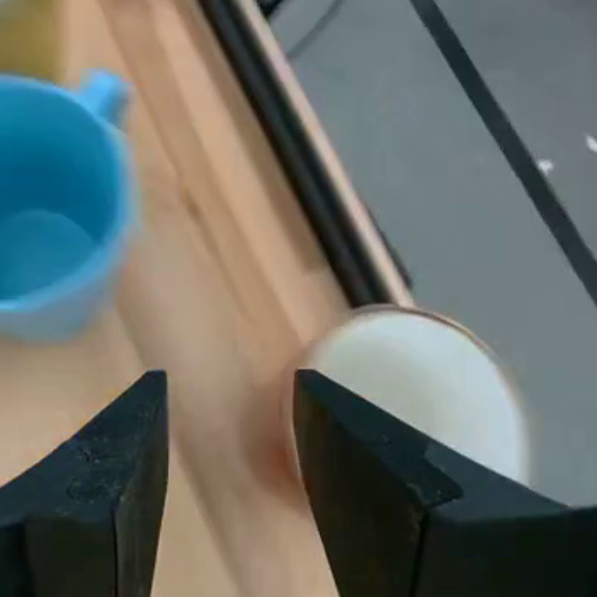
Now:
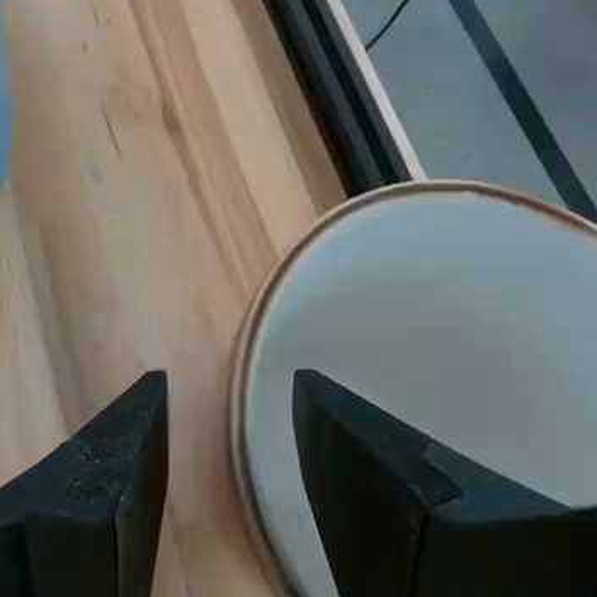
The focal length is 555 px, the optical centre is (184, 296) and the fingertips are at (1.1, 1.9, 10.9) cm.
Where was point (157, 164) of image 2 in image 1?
[191, 251]
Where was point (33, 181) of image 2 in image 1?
[122, 289]
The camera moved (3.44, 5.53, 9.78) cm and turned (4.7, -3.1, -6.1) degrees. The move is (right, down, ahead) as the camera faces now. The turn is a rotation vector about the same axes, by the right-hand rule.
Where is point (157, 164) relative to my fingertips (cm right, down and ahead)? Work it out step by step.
Same point in image 1: (191, 251)
Lens distortion: small
Corrected for the turn = (191, 251) rotated by (-4.7, 3.1, 6.1) degrees = (223, 299)
Parallax in y = 299 - 164 = 135 px
Pixels from centre = 299 - 296 = 3 px
Depth = (focal length * move down - pixels from centre * move ahead) / parallax = (555 * 5.53 - 3 * 9.78) / 135 = (3069.15 - 29.34) / 135 = 3039.81 / 135 = 22.5 cm
Right of the camera = (x - centre x) * depth / focal length = (157 - 184) * 22.5 / 555 = -1.1 cm
Down from the camera = (y - centre y) * depth / focal length = (164 - 296) * 22.5 / 555 = -5.4 cm
Offset = (right, down, depth) - fingertips = (-1.1, -5.4, 22.5) - (1.1, 1.9, 10.9) = (-2.2, -7.3, 11.6) cm
Between the fingers? no
